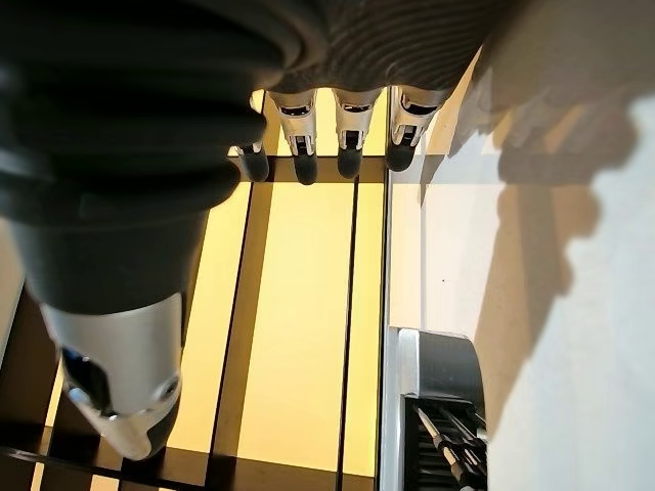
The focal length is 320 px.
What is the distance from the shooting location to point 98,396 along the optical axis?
0.079m

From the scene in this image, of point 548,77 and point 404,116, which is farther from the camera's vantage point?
point 404,116

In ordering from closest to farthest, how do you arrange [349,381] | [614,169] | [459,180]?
[614,169]
[459,180]
[349,381]

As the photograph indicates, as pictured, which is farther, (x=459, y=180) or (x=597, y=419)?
(x=459, y=180)

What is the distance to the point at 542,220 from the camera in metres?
0.093

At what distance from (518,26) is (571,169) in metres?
0.054

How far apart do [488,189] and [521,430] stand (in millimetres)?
85

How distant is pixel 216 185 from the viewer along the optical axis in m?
0.068

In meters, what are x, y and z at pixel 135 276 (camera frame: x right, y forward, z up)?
(-0.037, 0.067, -0.003)

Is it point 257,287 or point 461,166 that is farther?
point 257,287

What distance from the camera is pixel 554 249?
0.089 m

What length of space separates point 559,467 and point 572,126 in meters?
0.087

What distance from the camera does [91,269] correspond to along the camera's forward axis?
63 millimetres

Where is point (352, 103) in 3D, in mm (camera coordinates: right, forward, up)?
(15, 121, 59)

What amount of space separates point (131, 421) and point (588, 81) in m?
0.140

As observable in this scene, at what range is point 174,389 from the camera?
92 mm

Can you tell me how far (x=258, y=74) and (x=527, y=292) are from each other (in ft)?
0.320

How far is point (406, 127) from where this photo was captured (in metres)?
0.130

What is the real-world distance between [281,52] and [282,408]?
0.682 meters

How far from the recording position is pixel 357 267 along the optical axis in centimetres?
69.5

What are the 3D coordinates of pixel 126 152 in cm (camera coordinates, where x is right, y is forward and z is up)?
(-3.2, 5.6, 1.8)

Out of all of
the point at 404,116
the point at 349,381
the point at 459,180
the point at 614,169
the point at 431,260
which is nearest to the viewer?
the point at 614,169

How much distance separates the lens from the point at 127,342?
0.245 feet
